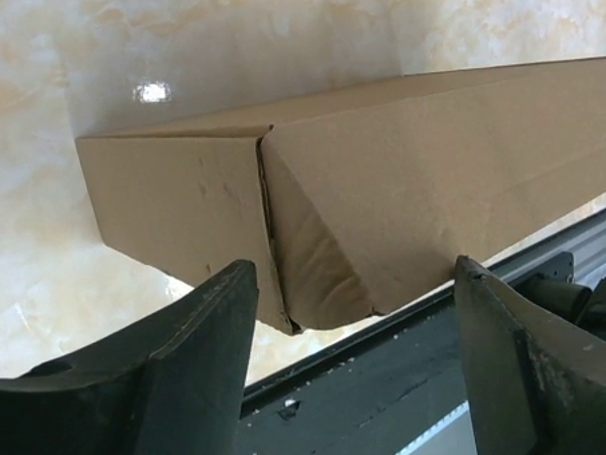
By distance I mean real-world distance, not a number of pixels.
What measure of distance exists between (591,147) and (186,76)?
228 millimetres

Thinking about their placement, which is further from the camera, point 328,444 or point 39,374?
point 328,444

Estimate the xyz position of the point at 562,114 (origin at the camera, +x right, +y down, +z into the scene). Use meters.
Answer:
(0.115, -0.050, 0.220)

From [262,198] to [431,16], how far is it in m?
0.36

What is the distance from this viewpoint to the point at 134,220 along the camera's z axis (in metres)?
0.25

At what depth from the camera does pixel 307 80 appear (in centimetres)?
37.2

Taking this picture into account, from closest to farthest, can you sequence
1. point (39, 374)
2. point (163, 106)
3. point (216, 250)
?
1. point (39, 374)
2. point (216, 250)
3. point (163, 106)

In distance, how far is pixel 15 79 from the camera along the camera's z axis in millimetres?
266

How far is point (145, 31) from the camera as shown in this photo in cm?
29.9

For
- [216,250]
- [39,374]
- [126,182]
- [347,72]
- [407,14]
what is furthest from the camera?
[407,14]

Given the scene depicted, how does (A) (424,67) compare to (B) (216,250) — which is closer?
(B) (216,250)

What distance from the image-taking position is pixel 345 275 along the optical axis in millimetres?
141

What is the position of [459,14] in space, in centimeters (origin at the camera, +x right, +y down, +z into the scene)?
(14.4, -19.6, 46.0)

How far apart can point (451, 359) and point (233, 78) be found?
0.36 meters

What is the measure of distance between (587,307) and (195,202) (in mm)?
476

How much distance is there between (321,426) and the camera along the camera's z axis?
0.43 meters

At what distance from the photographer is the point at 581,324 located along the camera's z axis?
0.52 meters

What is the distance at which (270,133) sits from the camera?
14.4 centimetres

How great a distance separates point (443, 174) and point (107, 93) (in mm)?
206

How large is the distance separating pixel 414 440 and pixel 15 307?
1.230 feet

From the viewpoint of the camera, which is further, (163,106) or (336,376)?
(336,376)

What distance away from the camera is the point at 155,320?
0.10 m

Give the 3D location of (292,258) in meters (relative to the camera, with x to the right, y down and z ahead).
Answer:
(-0.003, 0.009, 0.151)
